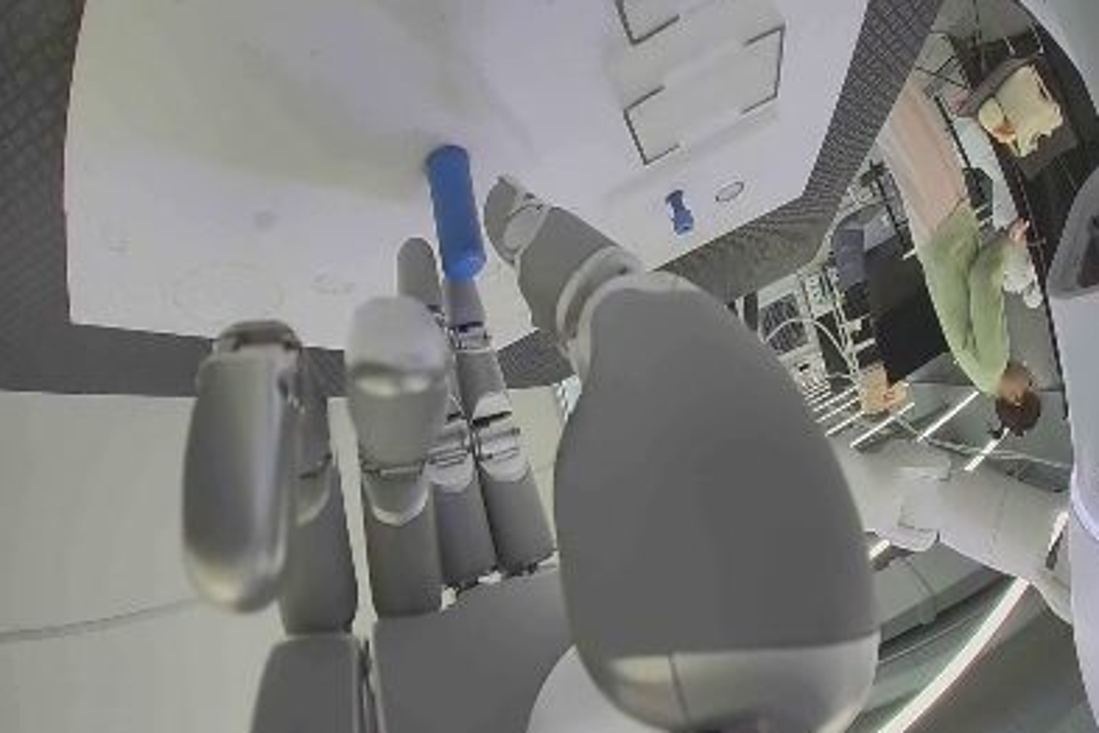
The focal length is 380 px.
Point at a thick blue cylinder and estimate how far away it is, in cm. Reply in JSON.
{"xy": [451, 169], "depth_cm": 13.2}
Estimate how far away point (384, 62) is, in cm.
9.6
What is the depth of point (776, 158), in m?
0.227
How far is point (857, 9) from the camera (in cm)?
11.7
